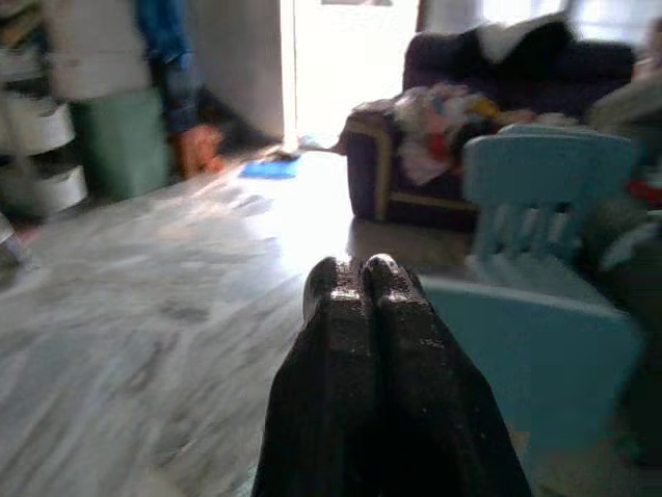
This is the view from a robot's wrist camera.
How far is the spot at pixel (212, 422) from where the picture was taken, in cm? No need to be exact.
109
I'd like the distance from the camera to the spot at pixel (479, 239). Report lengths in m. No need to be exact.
1.24
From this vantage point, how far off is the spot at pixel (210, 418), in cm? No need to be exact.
110
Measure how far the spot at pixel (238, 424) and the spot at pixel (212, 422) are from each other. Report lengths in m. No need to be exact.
0.07
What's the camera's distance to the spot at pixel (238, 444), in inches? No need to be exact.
41
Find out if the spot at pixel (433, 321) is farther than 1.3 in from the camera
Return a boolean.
true
